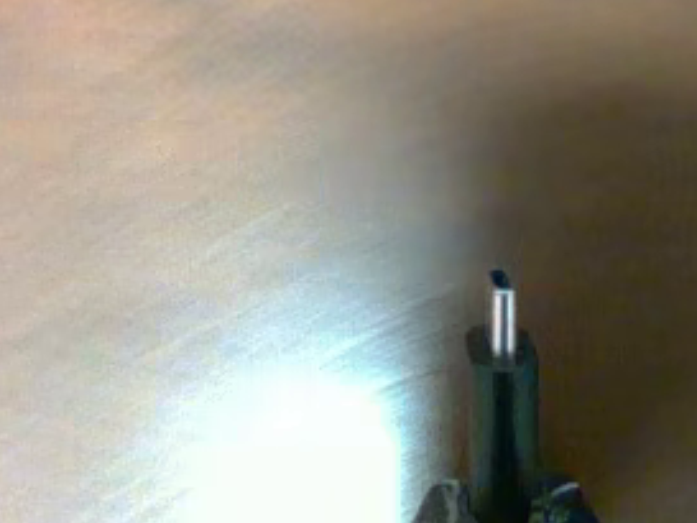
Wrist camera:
Figure out whether the point at 47,116 or the point at 629,235 is nearer the camera.
The point at 629,235 is closer to the camera.
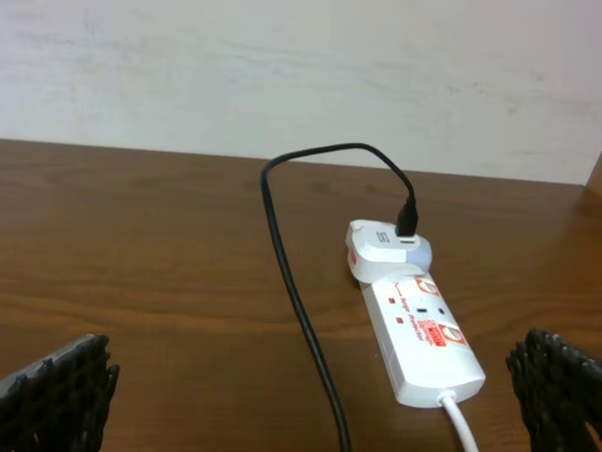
Figure out whether the point at 571,170 or the point at 558,207 is nearer the camera.
The point at 558,207 is closer to the camera.
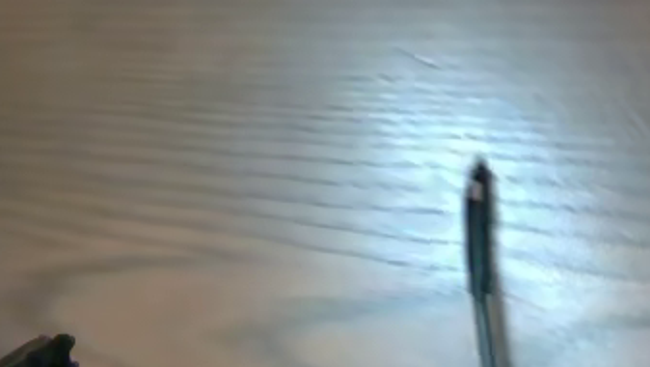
Figure out whether the point at 222,304 or the point at 573,180 is nearer the camera.
The point at 573,180 is closer to the camera.
